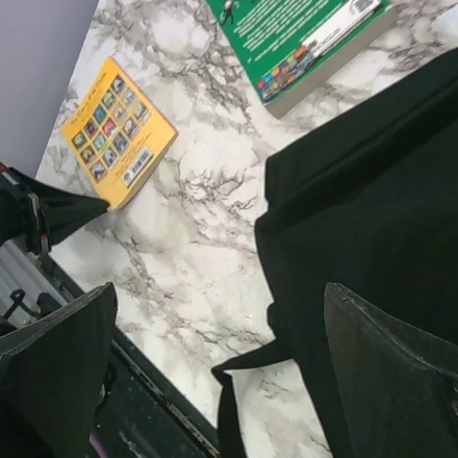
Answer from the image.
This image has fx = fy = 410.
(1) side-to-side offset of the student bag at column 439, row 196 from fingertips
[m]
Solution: 0.123 meters right
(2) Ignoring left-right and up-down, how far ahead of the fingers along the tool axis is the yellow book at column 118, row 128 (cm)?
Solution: About 37.5 centimeters
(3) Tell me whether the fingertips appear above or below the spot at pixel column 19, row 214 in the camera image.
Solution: Below
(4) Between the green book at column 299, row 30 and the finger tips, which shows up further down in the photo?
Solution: The finger tips
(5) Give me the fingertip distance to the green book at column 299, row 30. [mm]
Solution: About 306 millimeters
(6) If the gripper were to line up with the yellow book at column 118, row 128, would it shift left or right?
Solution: Left
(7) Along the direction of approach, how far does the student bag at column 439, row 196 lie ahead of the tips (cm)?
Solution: About 8.6 centimeters
